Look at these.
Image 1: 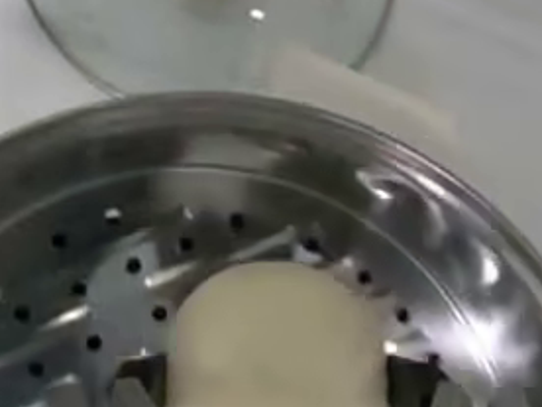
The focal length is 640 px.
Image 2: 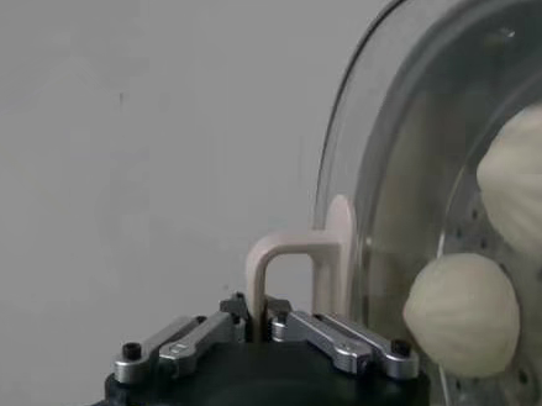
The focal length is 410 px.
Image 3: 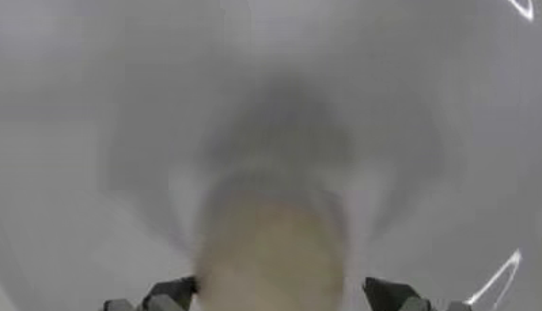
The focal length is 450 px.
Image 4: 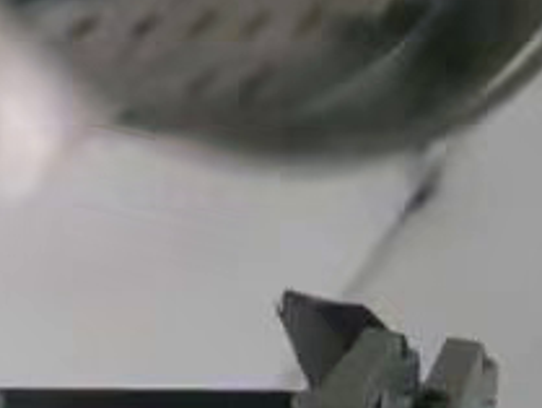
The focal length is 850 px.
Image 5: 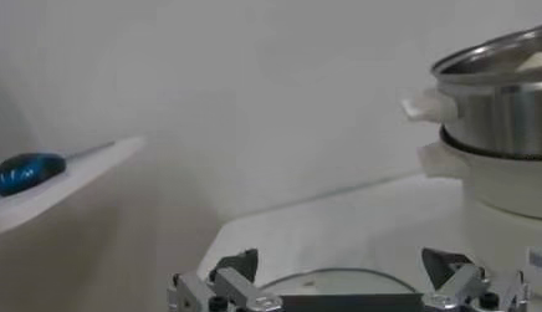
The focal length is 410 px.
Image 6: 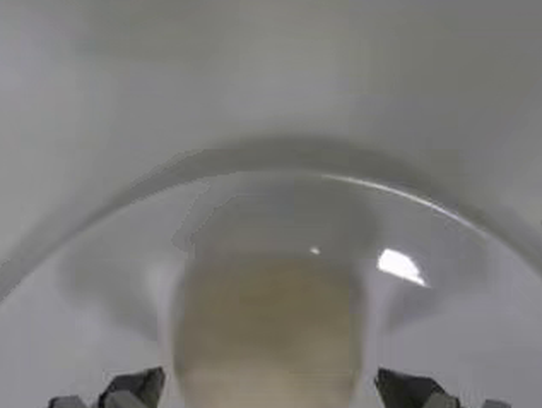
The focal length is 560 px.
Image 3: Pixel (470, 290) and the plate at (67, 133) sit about 9.7 inches from each other.
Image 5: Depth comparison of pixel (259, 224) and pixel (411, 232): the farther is pixel (259, 224).
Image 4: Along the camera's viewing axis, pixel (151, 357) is 19.3 inches out.
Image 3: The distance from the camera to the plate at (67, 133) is 9.2 inches.
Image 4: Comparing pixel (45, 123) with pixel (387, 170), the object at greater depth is pixel (387, 170).
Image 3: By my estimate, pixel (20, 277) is 9.0 inches from the camera.
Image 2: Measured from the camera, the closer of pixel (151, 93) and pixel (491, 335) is pixel (491, 335).
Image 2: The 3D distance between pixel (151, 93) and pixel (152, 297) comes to 10.0 inches.
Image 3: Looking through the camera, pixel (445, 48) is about 10.3 inches away.
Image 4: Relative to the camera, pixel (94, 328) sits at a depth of 18.5 inches.
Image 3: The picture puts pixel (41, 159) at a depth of 9.1 inches.
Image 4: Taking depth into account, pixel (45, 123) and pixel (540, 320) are 11.9 inches apart.
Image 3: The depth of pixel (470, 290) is 10.4 inches.
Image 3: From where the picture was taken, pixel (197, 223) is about 9.6 inches away.
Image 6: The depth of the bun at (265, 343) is 9.6 inches.
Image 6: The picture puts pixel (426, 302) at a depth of 10.0 inches.
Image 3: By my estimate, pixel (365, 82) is 10.1 inches from the camera.
